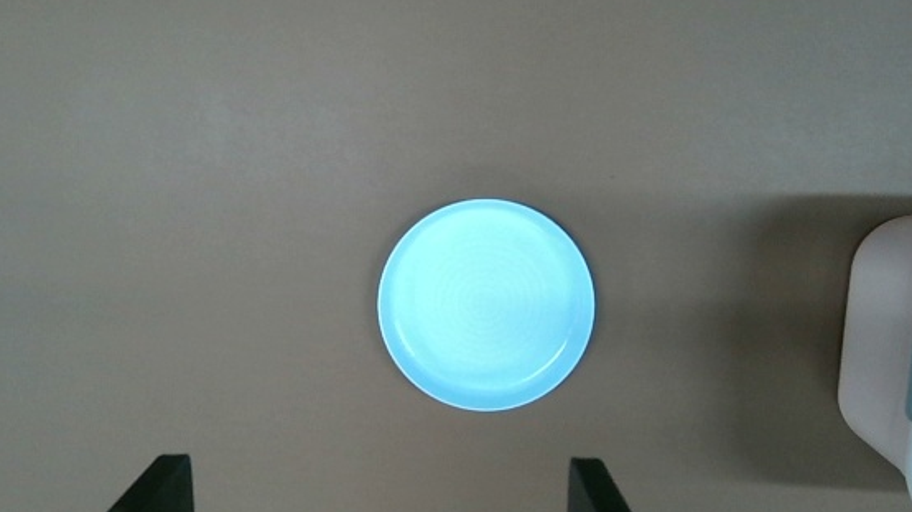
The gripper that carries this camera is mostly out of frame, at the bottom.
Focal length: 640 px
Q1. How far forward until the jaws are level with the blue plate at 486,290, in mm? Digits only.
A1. 399

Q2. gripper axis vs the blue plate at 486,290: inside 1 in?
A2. No.

